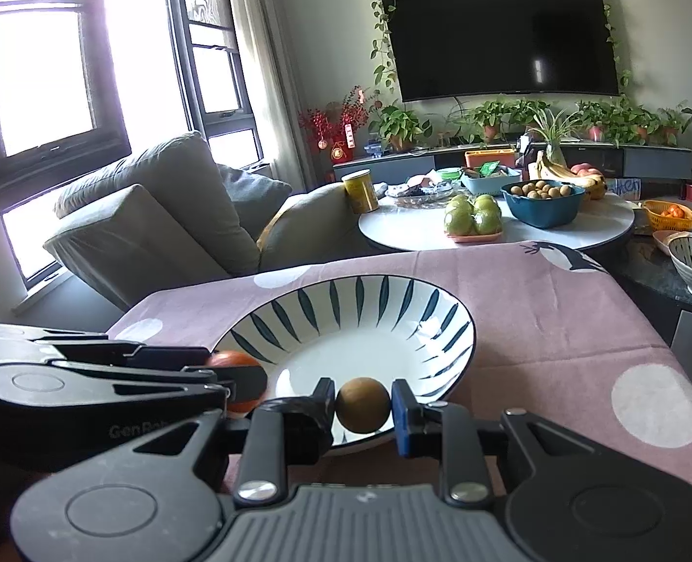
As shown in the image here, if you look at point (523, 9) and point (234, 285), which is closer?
point (234, 285)

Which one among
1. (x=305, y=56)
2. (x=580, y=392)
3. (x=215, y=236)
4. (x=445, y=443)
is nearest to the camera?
(x=445, y=443)

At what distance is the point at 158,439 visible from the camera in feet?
0.226

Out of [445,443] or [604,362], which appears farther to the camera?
[604,362]

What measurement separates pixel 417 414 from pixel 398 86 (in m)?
2.513

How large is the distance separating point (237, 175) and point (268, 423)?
35.10 inches

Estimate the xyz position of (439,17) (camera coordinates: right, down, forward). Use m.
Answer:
(0.583, -1.754, 1.866)

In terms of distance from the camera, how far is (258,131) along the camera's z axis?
2.238 meters

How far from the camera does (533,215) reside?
67.5 centimetres

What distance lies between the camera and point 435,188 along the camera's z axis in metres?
1.063

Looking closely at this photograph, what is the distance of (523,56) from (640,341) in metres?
2.451

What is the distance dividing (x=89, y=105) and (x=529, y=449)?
1629mm

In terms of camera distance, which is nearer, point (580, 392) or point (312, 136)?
point (580, 392)

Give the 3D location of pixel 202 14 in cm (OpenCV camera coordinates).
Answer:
(-89.6, -164.9, 164.3)

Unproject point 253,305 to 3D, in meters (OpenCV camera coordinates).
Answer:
(-0.095, 0.025, 0.367)

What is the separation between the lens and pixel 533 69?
186.3cm

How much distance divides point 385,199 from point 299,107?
1.598m

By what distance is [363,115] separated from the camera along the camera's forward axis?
2221mm

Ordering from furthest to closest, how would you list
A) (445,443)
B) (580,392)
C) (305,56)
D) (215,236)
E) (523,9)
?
(305,56), (523,9), (215,236), (580,392), (445,443)

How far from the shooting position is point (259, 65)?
198.1 cm

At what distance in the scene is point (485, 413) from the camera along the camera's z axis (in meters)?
0.179

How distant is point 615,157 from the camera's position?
5.871ft

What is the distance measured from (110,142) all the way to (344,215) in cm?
101.0
